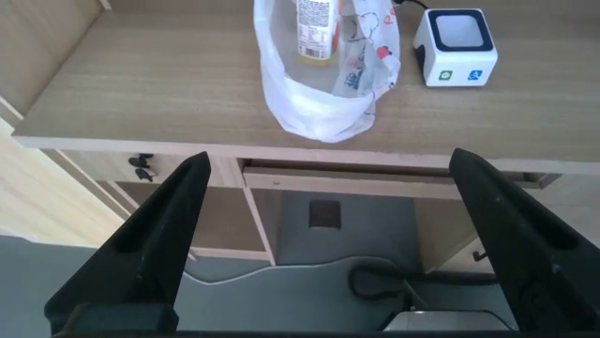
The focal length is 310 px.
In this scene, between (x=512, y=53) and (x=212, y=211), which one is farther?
(x=212, y=211)

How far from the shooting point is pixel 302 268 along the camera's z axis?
1.037 meters

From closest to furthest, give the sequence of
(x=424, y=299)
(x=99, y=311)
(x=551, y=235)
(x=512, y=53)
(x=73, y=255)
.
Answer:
(x=99, y=311)
(x=551, y=235)
(x=512, y=53)
(x=424, y=299)
(x=73, y=255)

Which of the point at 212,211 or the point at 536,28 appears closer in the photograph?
the point at 536,28

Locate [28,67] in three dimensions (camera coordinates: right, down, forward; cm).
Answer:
(-41.3, -17.0, 48.1)

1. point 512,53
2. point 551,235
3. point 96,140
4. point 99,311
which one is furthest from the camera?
point 512,53

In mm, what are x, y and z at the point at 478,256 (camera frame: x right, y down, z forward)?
(436, 191, 749)

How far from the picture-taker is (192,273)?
3.417 feet

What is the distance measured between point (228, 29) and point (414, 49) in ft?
1.079

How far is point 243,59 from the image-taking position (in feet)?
1.706

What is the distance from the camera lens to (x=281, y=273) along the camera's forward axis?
3.376ft

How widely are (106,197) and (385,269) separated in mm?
828

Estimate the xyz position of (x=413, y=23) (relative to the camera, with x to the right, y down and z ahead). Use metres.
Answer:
(0.214, -0.281, 0.570)

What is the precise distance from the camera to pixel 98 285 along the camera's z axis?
72mm

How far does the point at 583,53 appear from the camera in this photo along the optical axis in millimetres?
514

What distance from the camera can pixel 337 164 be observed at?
51.9 centimetres

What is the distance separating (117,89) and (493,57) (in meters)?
0.559

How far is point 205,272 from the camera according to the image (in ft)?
3.403

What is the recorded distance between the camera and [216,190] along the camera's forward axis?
104.6 centimetres

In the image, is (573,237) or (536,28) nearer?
(573,237)

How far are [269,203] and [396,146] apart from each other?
48.9 cm

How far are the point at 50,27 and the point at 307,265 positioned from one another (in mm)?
875

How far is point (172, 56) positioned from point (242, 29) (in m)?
0.134
